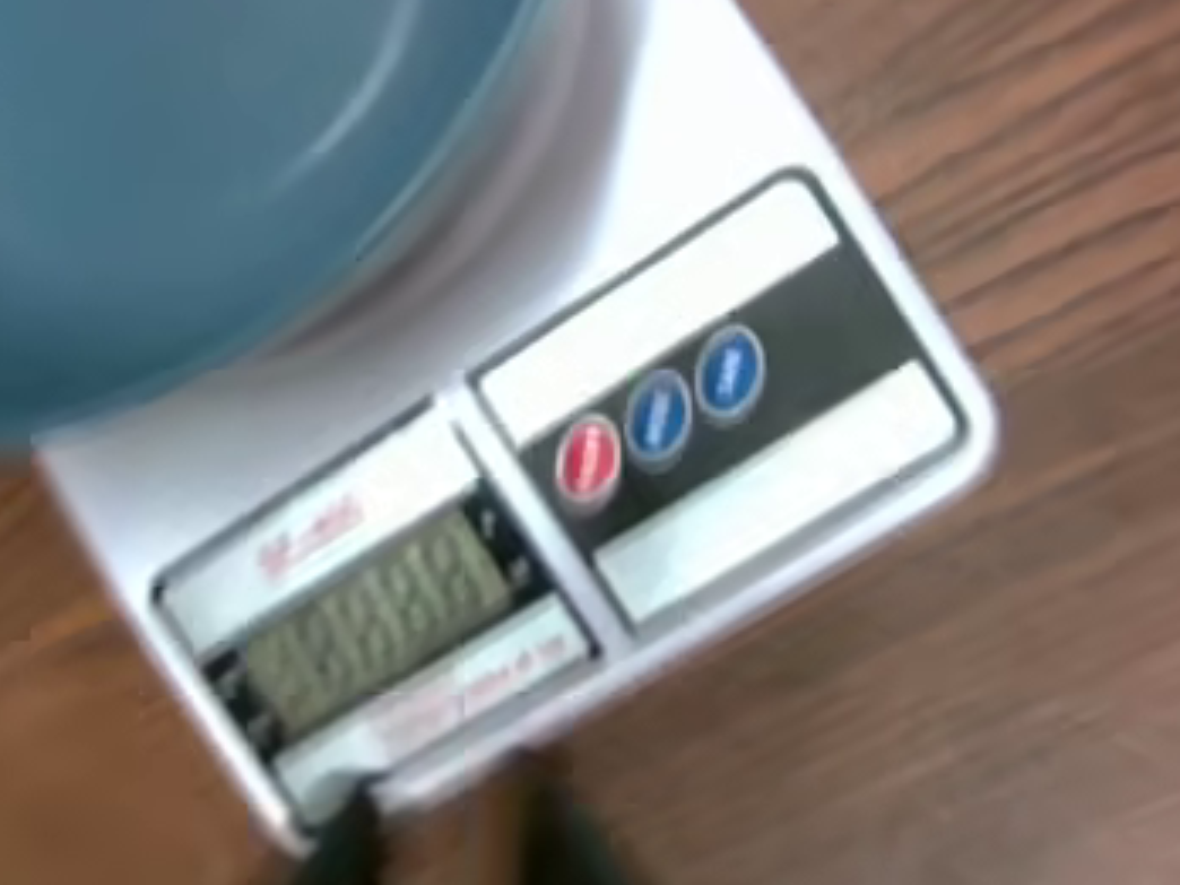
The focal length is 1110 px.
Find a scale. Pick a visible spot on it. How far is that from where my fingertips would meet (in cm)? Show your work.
Where the fingertips would meet: pixel (456, 829), depth ≈ 9.5 cm
Scale: pixel (635, 401), depth ≈ 19.0 cm
Ahead = object depth - fingertip depth = 19.0 - 9.5 = 9.5 cm
Right of the fingertips ≈ 3.0 cm
Down from the fingertips ≈ -4.0 cm
Distance = sqrt(ahead^2 + right^2 + down^2) = sqrt(9.5^2 + 3.0^2 + (-4.0)^2) = 10.7 cm
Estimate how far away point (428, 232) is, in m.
0.18
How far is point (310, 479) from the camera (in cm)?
20.0
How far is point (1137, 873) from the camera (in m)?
0.19
